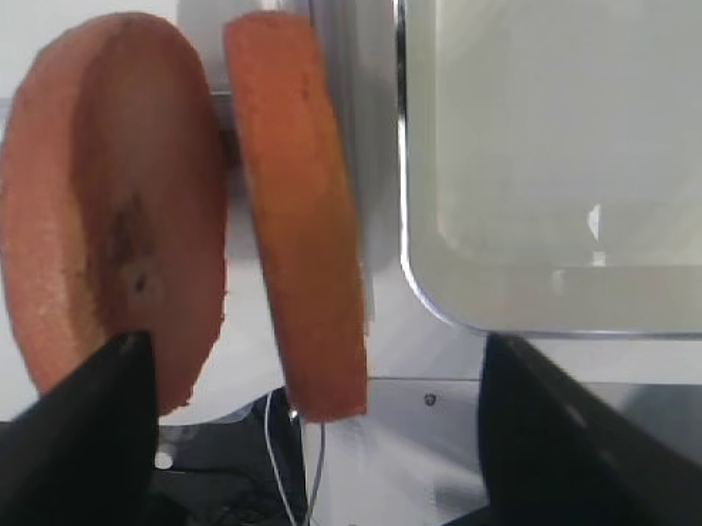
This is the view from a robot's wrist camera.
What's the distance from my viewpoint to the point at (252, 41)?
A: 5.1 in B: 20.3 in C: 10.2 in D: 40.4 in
A
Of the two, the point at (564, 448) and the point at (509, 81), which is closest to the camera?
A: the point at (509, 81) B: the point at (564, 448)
B
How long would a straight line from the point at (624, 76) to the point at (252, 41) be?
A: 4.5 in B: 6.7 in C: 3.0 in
A
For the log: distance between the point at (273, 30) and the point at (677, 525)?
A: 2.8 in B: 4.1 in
B
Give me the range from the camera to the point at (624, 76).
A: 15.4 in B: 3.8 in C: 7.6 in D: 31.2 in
C
